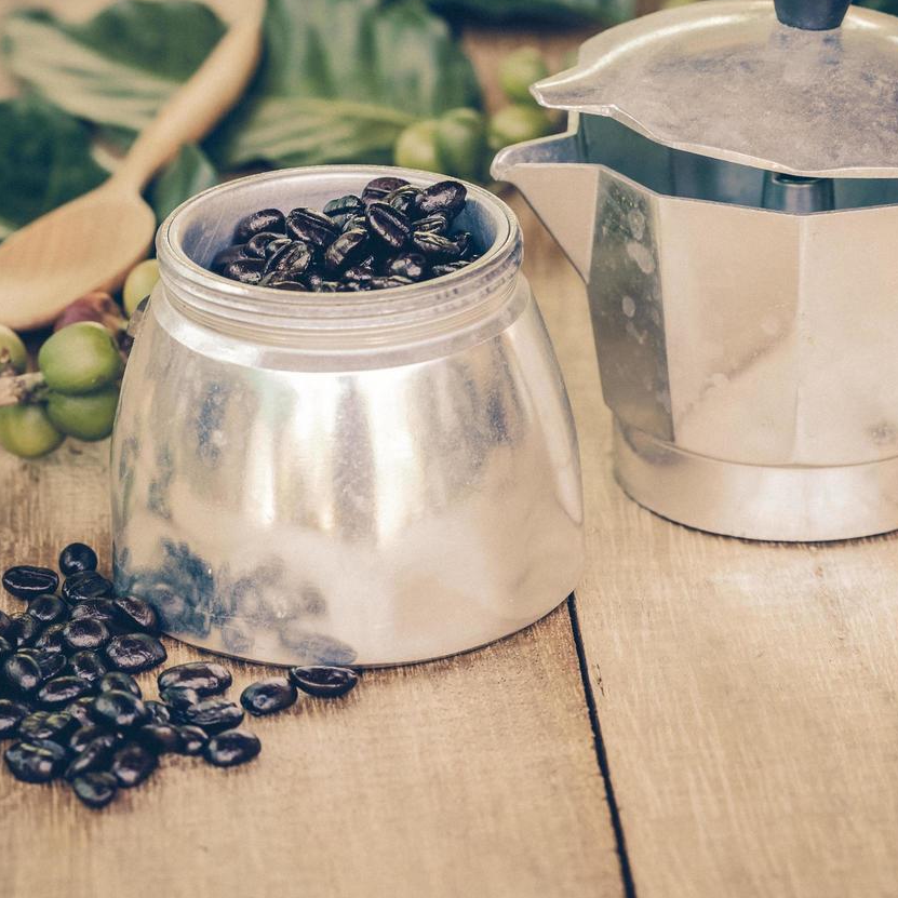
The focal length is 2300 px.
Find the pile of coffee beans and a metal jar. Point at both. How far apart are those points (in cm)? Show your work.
Pile of coffee beans: pixel (78, 687), depth ~ 42.7 cm
Metal jar: pixel (345, 447), depth ~ 41.4 cm
Offset across the image ~ 6.7 cm
Depth offset = 42.7 - 41.4 = 1.3 cm
Distance = sqrt(offset across the image**2 + depth offset**2) = sqrt(6.7**2 + 1.3**2) = 6.8 cm
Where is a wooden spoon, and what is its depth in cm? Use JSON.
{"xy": [108, 206], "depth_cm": 56.3}
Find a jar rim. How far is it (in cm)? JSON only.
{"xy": [344, 305], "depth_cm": 40.8}
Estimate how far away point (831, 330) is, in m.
0.443
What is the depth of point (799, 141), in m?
0.420
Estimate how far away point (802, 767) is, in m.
0.418
